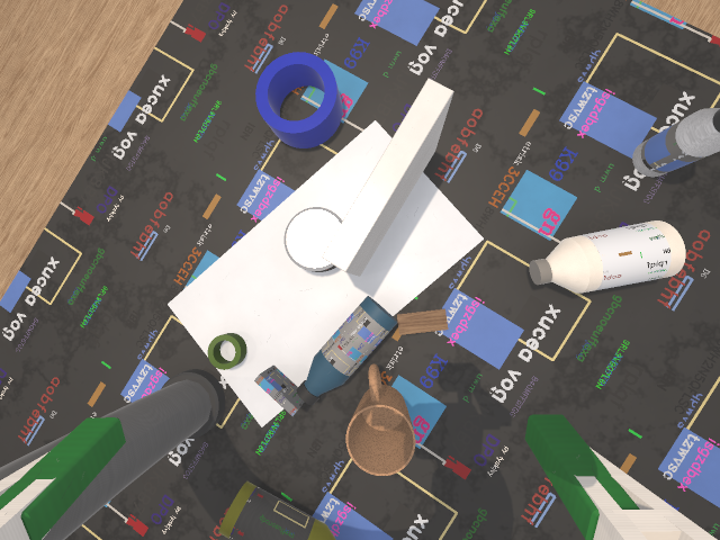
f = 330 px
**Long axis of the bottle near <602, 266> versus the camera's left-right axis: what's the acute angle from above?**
~11 deg

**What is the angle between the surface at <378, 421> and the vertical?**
~90 deg

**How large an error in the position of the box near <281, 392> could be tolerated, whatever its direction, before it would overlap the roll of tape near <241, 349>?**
~4 centimeters

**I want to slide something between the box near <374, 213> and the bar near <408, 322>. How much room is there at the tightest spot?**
~7 centimeters

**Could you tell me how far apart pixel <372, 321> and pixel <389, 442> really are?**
~15 centimeters

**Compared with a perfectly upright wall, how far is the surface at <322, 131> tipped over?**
~0 deg

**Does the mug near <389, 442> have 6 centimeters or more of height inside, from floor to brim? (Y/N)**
Y

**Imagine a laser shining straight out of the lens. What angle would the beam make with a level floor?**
~84 deg

